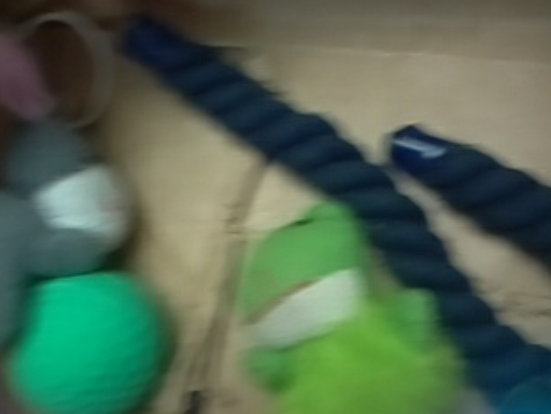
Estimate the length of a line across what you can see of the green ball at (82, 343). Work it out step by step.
Real size ~ 3.7 cm
Edge pixels: (24, 325), (161, 369)
Apparent size = sqrt((161 - 24)**2 + (369 - 325)**2) = 144 px
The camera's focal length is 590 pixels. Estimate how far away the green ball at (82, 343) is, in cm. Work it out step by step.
Depth = focal length * real size / apparent size = 590 * 3.7 / 144 = 15.2 cm
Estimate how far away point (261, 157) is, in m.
0.17
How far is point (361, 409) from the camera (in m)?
0.13
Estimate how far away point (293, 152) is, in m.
0.16
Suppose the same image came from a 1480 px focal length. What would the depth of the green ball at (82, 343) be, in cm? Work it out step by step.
Depth = focal length * real size / apparent size = 1480 * 3.7 / 144 = 38.0 cm
